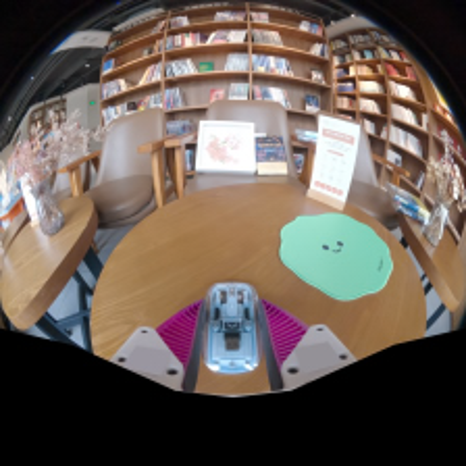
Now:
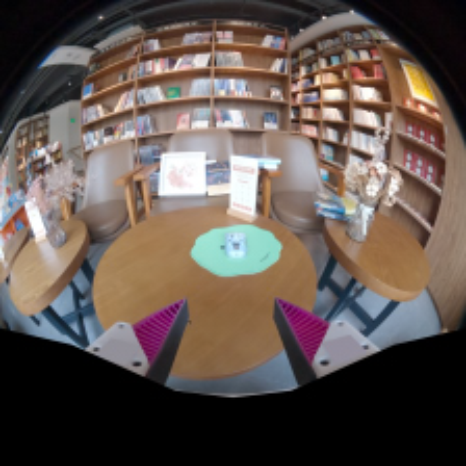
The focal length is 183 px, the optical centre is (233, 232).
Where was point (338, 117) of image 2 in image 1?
[375, 110]
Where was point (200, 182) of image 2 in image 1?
[248, 157]
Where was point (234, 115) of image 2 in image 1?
[274, 93]
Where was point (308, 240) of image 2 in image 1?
hidden
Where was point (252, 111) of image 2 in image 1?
[293, 92]
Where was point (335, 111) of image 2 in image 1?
[373, 103]
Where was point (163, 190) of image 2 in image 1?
[200, 164]
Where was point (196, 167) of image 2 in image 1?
[243, 139]
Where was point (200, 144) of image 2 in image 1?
[247, 114]
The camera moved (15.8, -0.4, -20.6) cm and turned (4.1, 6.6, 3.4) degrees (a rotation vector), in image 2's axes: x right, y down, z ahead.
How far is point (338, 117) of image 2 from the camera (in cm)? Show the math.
In image 1: (375, 110)
Lens distortion: too large to triangulate
Depth by eye: about 201.5 cm
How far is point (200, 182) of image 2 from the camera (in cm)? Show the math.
In image 1: (248, 157)
Lens distortion: too large to triangulate
Depth by eye: about 110.6 cm
